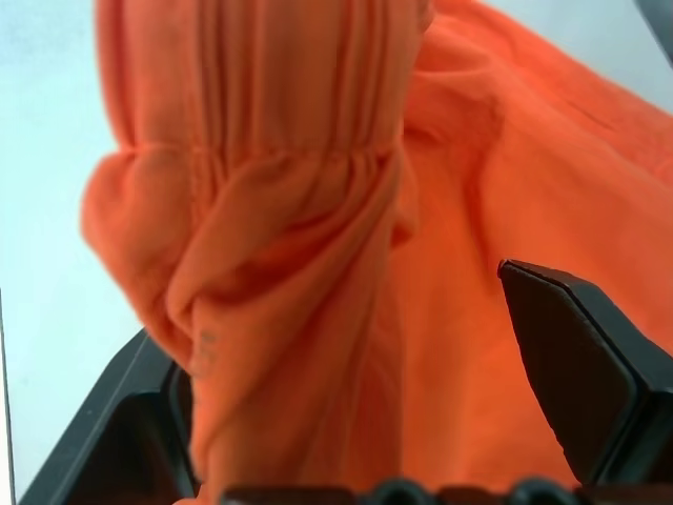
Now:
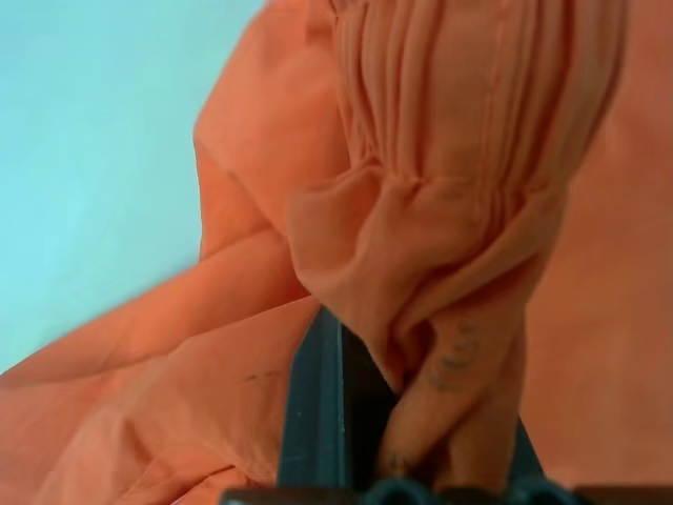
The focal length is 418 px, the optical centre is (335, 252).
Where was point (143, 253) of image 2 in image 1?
hidden
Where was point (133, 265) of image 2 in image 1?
hidden
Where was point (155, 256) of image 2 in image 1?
hidden
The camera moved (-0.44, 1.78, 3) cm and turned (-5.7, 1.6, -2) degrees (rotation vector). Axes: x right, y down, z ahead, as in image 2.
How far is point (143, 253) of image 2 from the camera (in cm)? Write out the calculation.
Match in image 1: hidden, so can't triangulate
Depth by eye ≈ 19.0 cm
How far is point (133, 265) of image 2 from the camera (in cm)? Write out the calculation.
Match in image 1: hidden, so can't triangulate
Depth by eye ≈ 19.1 cm
